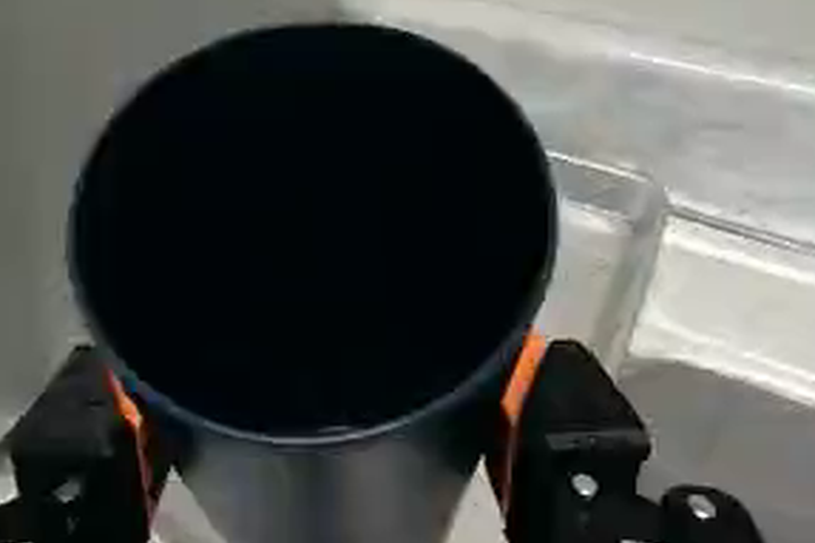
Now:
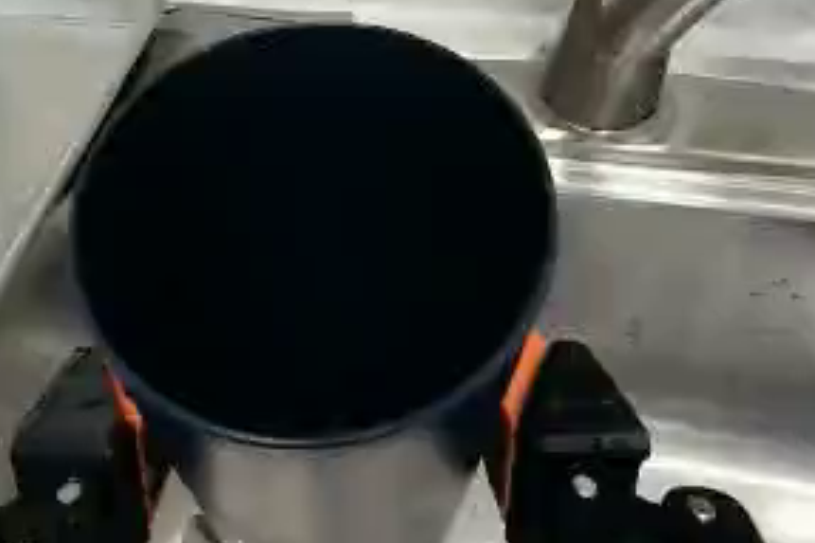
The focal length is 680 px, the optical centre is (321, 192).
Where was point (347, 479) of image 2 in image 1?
moved
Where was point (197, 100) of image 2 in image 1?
moved
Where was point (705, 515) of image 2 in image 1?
on the gripper
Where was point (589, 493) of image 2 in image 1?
on the gripper
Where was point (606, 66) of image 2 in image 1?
out of view
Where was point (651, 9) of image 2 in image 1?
out of view
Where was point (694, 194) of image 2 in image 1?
out of view
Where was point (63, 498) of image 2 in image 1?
on the gripper
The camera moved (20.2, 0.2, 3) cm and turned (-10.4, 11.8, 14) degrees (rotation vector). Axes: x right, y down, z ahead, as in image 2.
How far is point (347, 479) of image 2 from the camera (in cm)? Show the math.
Match in image 1: it moved, so can't triangulate
Depth ≈ 9.6 cm
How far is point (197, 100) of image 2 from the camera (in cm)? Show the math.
Match in image 1: it moved, so can't triangulate
Depth ≈ 13.0 cm
